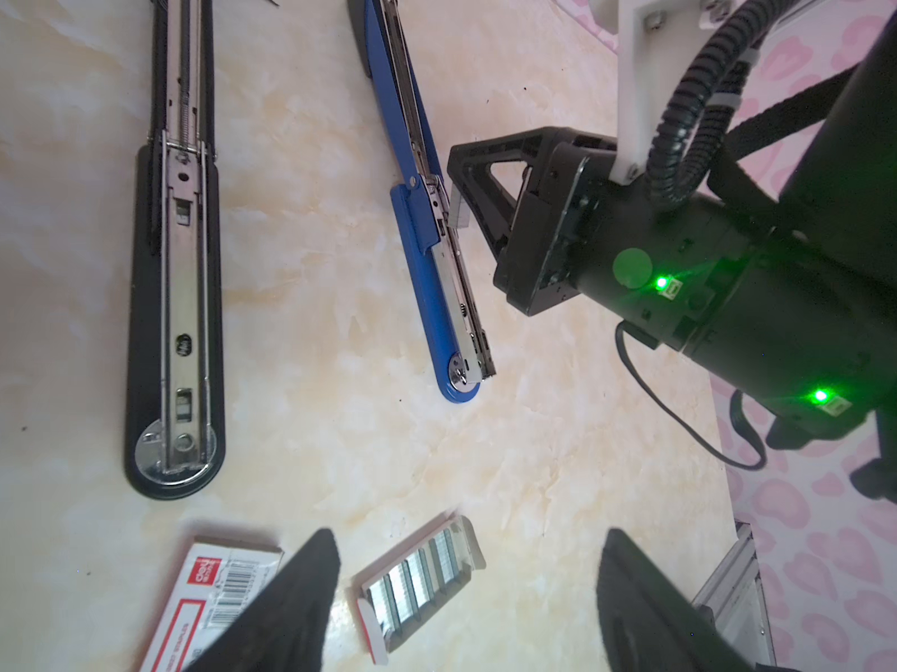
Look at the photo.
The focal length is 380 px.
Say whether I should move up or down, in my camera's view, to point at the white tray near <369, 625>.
down
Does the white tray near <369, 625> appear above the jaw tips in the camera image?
no
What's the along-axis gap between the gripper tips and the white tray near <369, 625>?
6.0 cm
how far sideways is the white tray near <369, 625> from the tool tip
5.3 cm to the left
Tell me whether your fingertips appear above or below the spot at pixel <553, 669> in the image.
above
